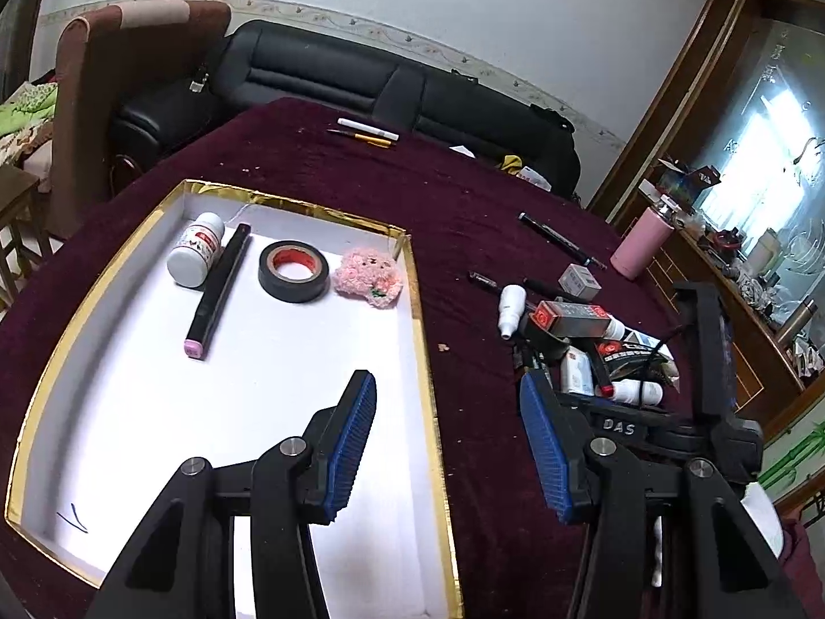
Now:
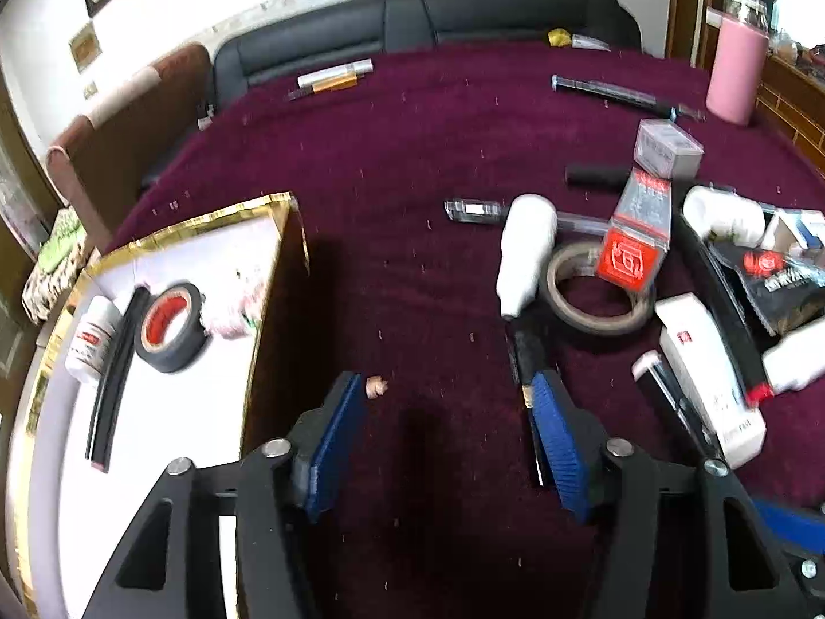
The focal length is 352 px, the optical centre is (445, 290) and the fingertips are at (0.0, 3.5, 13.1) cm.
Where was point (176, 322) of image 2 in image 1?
[298, 269]
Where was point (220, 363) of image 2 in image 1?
[344, 313]
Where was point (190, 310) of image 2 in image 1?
[320, 267]
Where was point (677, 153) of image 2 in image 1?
[586, 285]
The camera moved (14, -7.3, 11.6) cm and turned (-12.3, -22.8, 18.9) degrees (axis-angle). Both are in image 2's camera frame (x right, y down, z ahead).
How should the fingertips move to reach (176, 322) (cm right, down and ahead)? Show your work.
In image 1: (298, 269)
Lens distortion: too large to triangulate
Depth by eye ≈ 17.3 cm
Right of the camera ≈ -16.9 cm
Down from the camera ≈ 2.0 cm
From the fingertips = (right, down, depth) - fingertips = (-16.9, 2.0, 17.3) - (0.0, 3.5, 13.1) = (-16.9, -1.5, 4.2) cm
Between the fingers? no
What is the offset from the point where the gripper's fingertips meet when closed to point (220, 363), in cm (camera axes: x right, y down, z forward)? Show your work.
In image 1: (344, 313)
Lens distortion: too large to triangulate
Depth by eye ≈ 15.9 cm
Right of the camera ≈ -12.1 cm
Down from the camera ≈ 3.9 cm
From the fingertips = (right, down, depth) - fingertips = (-12.1, 3.9, 15.9) - (0.0, 3.5, 13.1) = (-12.1, 0.4, 2.8) cm
Between the fingers? no
